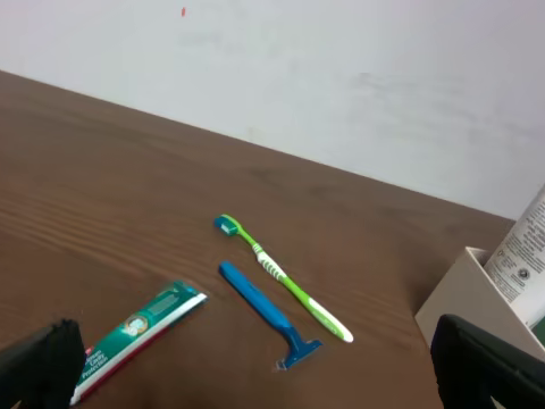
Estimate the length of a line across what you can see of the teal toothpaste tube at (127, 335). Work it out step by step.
Real span ~ 2.2 cm
Edge pixels: (119, 325), (139, 350)
Span in pixels = sqrt((139 - 119)**2 + (350 - 325)**2) = 32 px
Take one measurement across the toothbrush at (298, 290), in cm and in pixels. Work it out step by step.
Real span ~ 18.1 cm
Edge pixels: (219, 217), (352, 340)
Span in pixels = sqrt((352 - 219)**2 + (340 - 217)**2) = 181 px
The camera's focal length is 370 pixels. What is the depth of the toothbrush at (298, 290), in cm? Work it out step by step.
Distance = focal length * real span / span in pixels = 370 * 18.1 / 181 = 37.0 cm
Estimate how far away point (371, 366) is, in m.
0.30
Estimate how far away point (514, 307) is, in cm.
27.2
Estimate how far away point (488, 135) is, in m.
0.55
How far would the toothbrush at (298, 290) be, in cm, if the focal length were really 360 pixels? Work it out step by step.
Distance = focal length * real span / span in pixels = 360 * 18.1 / 181 = 36.0 cm
